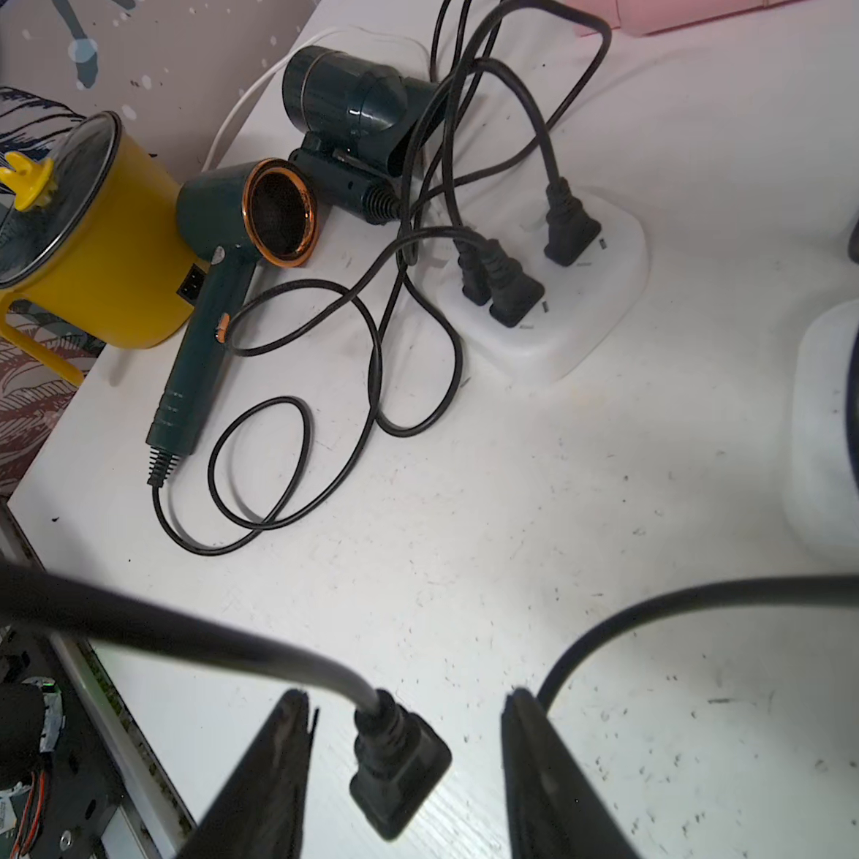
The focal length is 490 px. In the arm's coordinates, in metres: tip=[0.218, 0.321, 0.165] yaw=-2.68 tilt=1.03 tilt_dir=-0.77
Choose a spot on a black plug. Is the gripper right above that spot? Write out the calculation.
Black plug: at (400, 751)
Where the gripper would land: (576, 711)
Gap right in the picture ≈ -0.009 m
Gap up in the picture ≈ -0.007 m
Picture right, in the arm's axes = (cos(yaw), sin(yaw)) = (cos(-2.68), sin(-2.68)) = (-0.895, -0.445)
Picture up, in the arm's axes = (-sin(yaw), cos(yaw)) = (0.445, -0.895)
Move = gap right × picture right + gap up × picture up = -0.009 × (-0.895, -0.445) + (-0.007) × (0.445, -0.895) = (0.005, 0.010) m
New position = tip + move = (0.218, 0.321) + (0.005, 0.010) = (0.223, 0.331) m
Length of the move = √(0.005² + 0.010²) = 0.011 m
Lined up (within 0.02 m)? 0.011 < 0.02, so yes
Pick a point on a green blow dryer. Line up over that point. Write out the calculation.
Green blow dryer: at (249, 217)
Where the gripper would land: (576, 711)
Gap right in the picture ≈ -0.182 m
Gap up in the picture ≈ 0.307 m
Picture right, in the arm's axes = (cos(yaw), sin(yaw)) = (cos(-2.68), sin(-2.68)) = (-0.895, -0.445)
Picture up, in the arm's axes = (-sin(yaw), cos(yaw)) = (0.445, -0.895)
Move = gap right × picture right + gap up × picture up = -0.182 × (-0.895, -0.445) + 0.307 × (0.445, -0.895) = (0.300, -0.194) m
New position = tip + move = (0.218, 0.321) + (0.300, -0.194) = (0.518, 0.127) m
Length of the move = √(0.300² + (-0.194)²) = 0.357 m
Lined up before the move (within 0.02 m)? 0.357 ≥ 0.02, so no
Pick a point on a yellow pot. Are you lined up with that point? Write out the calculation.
Yellow pot: at (93, 254)
Where the gripper would land: (576, 711)
Gap right in the picture ≈ -0.307 m
Gap up in the picture ≈ 0.295 m
Picture right, in the arm's axes = (cos(yaw), sin(yaw)) = (cos(-2.68), sin(-2.68)) = (-0.895, -0.445)
Picture up, in the arm's axes = (-sin(yaw), cos(yaw)) = (0.445, -0.895)
Move = gap right × picture right + gap up × picture up = -0.307 × (-0.895, -0.445) + 0.295 × (0.445, -0.895) = (0.406, -0.127) m
New position = tip + move = (0.218, 0.321) + (0.406, -0.127) = (0.624, 0.194) m
Length of the move = √(0.406² + (-0.127)²) = 0.425 m
Lined up (within 0.02 m)? 0.425 ≥ 0.02, so no
